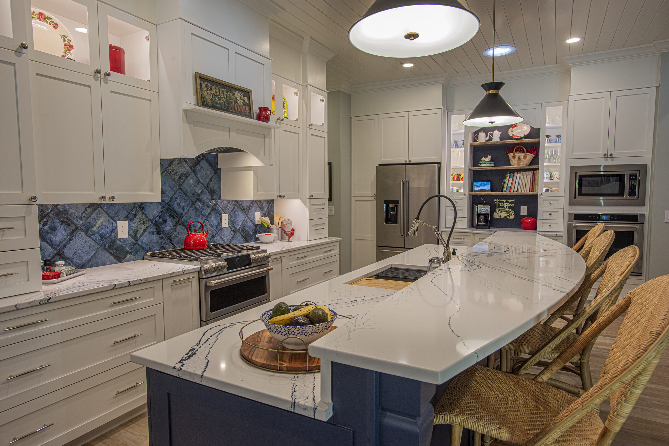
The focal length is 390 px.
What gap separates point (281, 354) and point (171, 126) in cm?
214

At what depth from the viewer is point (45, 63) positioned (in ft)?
6.93

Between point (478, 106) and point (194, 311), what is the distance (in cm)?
262

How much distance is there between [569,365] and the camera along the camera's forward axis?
247 centimetres

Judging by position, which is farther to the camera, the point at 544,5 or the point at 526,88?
the point at 526,88

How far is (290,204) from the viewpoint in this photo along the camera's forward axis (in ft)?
14.3

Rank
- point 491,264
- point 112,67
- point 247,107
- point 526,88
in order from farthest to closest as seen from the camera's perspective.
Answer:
point 526,88, point 247,107, point 112,67, point 491,264

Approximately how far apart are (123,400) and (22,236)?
3.57ft

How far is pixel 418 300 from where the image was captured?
1.31 metres

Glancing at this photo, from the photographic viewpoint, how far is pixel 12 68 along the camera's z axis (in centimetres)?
192

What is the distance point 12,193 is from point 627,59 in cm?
564

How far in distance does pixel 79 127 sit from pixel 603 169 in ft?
16.7

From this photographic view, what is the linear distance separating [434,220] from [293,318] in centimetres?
428

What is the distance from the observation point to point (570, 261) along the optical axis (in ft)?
6.59

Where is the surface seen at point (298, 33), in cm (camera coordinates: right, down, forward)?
(-36, -191, 394)

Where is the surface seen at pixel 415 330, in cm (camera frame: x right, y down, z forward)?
(21, 28, 101)

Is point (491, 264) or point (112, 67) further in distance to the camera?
point (112, 67)

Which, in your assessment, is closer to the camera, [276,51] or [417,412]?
[417,412]

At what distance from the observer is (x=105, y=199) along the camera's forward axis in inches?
96.0

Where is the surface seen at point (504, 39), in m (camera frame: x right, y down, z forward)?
(1.71, -1.85, 3.95)

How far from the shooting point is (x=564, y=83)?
15.8ft

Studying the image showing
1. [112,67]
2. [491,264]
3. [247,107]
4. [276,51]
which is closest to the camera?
[491,264]

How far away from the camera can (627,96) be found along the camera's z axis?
436cm
